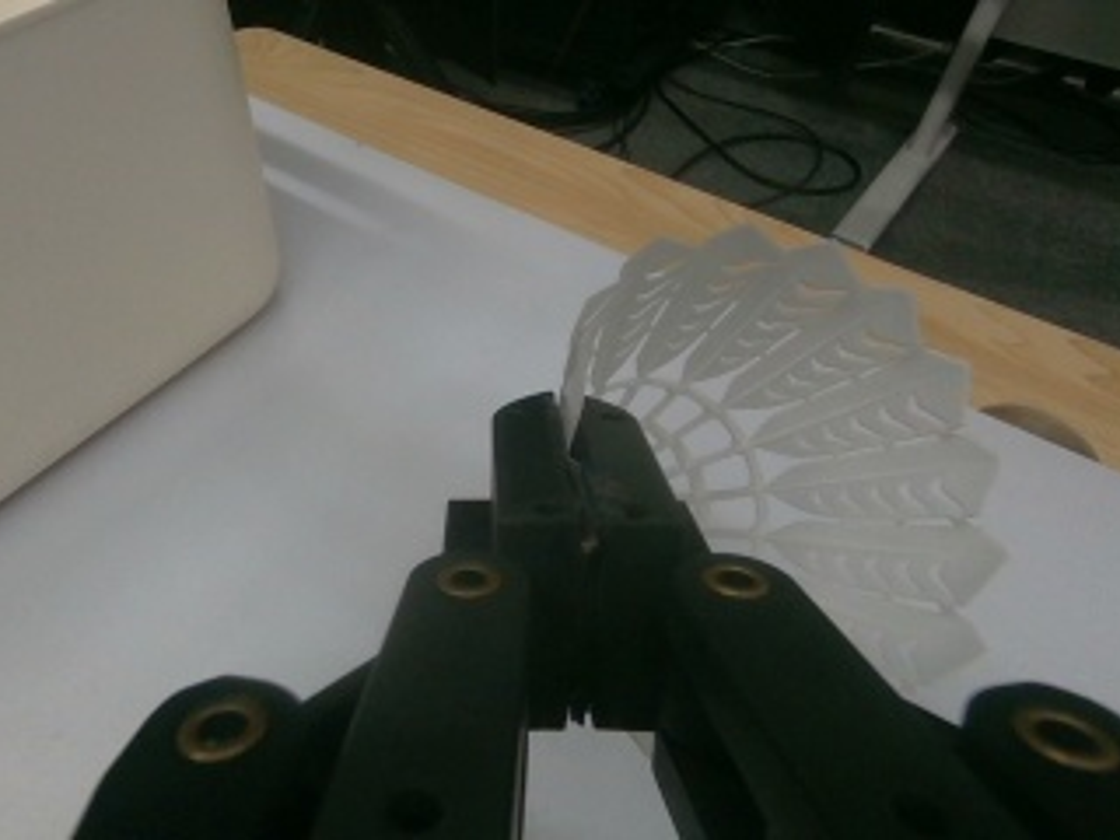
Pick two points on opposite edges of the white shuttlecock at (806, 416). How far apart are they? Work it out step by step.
Physical span ~ 8.7 cm
Endpoints: (646, 249), (975, 594)
Apparent span = sqrt((975 - 646)**2 + (594 - 249)**2) = 477 px
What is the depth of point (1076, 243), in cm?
131.7
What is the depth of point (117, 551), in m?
0.259
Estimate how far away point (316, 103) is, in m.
0.479
